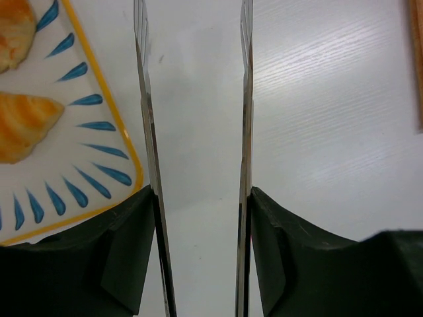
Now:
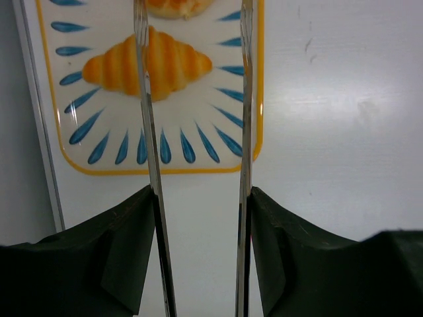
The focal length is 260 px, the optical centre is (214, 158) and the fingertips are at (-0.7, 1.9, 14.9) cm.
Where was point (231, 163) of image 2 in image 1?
[123, 194]
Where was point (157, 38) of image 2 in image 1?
out of view
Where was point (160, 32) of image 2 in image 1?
out of view
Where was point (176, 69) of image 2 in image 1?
[12, 127]
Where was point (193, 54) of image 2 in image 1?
[27, 103]
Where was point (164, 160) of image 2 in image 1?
[60, 212]
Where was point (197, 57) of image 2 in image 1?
[33, 104]
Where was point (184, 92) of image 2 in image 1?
[47, 141]
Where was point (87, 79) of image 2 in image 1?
out of view
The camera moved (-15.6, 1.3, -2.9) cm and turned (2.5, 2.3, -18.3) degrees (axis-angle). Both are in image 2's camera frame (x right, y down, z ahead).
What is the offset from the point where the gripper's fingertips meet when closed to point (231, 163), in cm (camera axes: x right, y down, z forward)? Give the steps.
Same point in image 1: (123, 194)
Lens distortion: small
With the camera's turn undone = (123, 194) rotated by (-2.5, -2.3, 18.3) degrees = (102, 173)
Shift in x = 102 - 231 = -129 px
Pixels from centre = 102 - 214 = -112 px
Depth = (focal length * move right - pixels from centre * move ahead) / shift = (260 * (-15.6) - (-112) * (-2.9)) / (-129) = (-4056 - 324.8) / (-129) = -4380.8 / (-129) = 34.0 cm
Right of the camera = (x - centre x) * depth / focal length = (231 - 214) * 34.0 / 260 = 2.2 cm
Down from the camera = (y - centre y) * depth / focal length = (163 - 158) * 34.0 / 260 = 0.7 cm
Offset = (right, down, depth) - fingertips = (2.2, 0.7, 34.0) - (-0.7, 1.9, 14.9) = (2.9, -1.2, 19.1) cm
Would closing now pinch that exact spot? no
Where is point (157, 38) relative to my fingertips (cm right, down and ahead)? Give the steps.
Same point in image 1: out of view, so can't triangulate
Depth by eye: about 27.8 cm
Right of the camera: about -6.1 cm
Down from the camera: about -13.0 cm
Offset = (right, down, depth) - fingertips = (-6.1, -13.0, 27.8) - (-0.7, 1.9, 14.9) = (-5.4, -14.9, 12.9) cm
Would closing now pinch that exact spot? no
